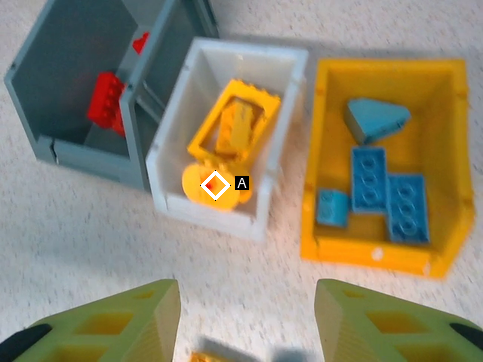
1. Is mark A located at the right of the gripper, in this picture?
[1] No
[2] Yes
1
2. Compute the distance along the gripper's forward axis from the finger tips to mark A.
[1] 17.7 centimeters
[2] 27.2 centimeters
1
